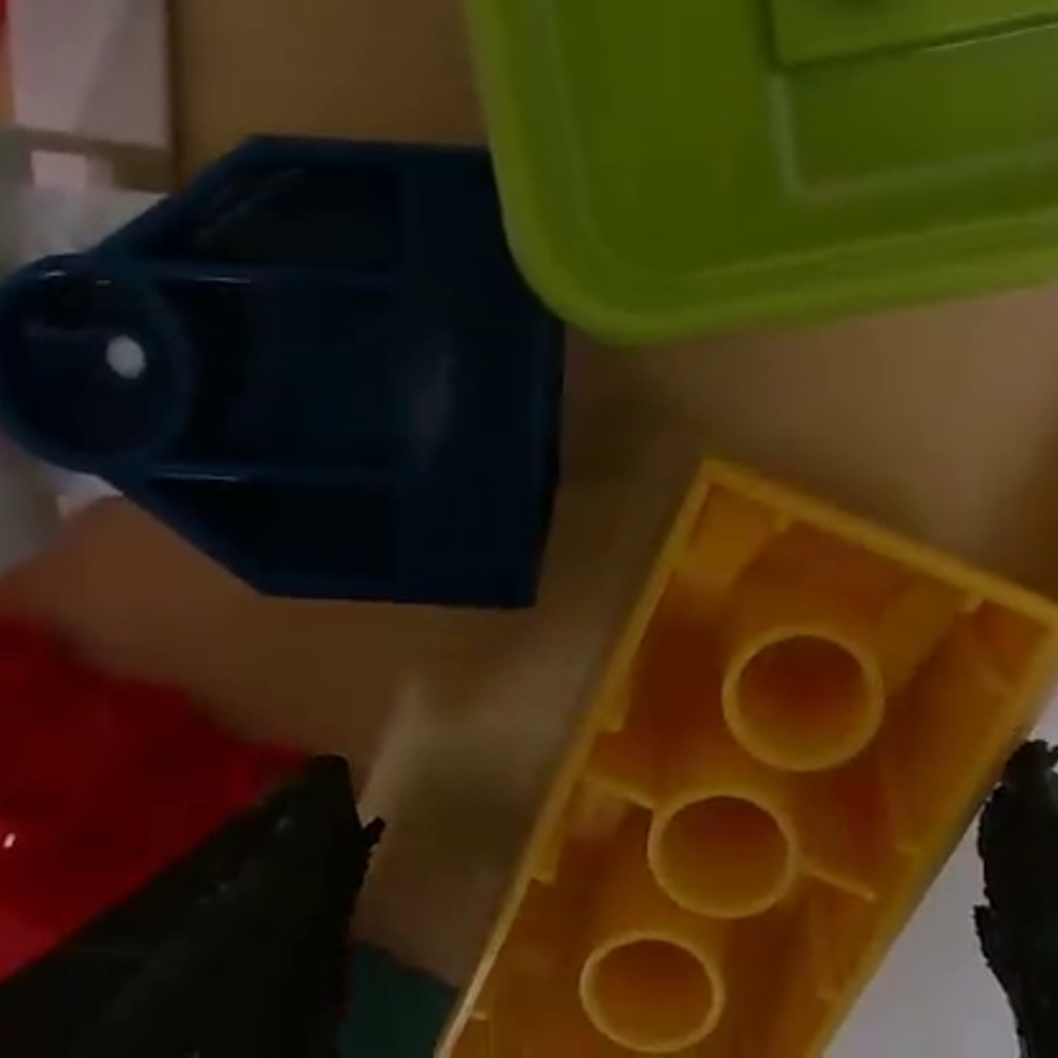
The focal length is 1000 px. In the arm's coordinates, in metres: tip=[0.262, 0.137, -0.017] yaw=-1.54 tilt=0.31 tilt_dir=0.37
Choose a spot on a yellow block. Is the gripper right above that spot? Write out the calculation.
Yellow block: pixel (727, 842)
Where the gripper would land: (664, 816)
Error right in the image ≈ 0.007 m
Error up in the image ≈ 0.002 m
Image right, in the arm's axes = (cos(yaw), sin(yaw)) = (cos(-1.54), sin(-1.54)) = (0.031, -1.000)
Image up, in the arm's axes = (-sin(yaw), cos(yaw)) = (1.000, 0.031)
Move = error right × image right + error up × image up = 0.007 × (0.031, -1.000) + 0.002 × (1.000, 0.031) = (0.002, -0.007) m
Target = tip + move = (0.262, 0.137) + (0.002, -0.007) = (0.264, 0.130) m
Distance to move = √(0.002² + (-0.007)²) = 0.007 m
Lined up (within 0.02 m)? 0.007 < 0.02, so yes
